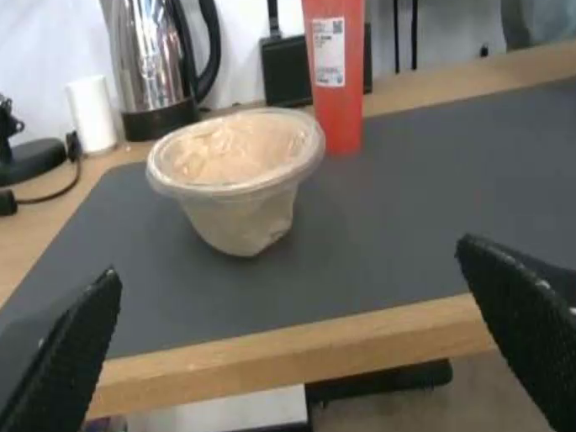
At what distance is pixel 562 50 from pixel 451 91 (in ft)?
1.04

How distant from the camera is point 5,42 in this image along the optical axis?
0.82 meters

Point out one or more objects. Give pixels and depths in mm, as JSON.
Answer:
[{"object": "mat", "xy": [438, 171], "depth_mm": 454}]

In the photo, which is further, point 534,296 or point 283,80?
point 283,80

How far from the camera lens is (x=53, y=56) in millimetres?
840

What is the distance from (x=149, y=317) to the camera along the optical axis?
30.3 centimetres

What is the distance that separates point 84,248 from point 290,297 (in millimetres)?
241

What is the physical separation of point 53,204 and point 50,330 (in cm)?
53.7

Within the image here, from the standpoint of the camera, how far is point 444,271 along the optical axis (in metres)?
0.31

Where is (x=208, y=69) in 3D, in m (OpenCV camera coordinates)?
(-0.156, -0.217, 0.807)

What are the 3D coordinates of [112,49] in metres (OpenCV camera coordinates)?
(-0.318, -0.227, 0.726)

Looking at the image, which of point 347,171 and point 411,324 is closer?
point 411,324

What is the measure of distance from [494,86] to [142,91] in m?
0.60

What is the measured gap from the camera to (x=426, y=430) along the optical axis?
117.8 cm

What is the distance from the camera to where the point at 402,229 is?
0.36 m

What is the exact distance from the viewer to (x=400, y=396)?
1284mm

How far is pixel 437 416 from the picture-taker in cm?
121.3

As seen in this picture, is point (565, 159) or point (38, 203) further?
point (38, 203)
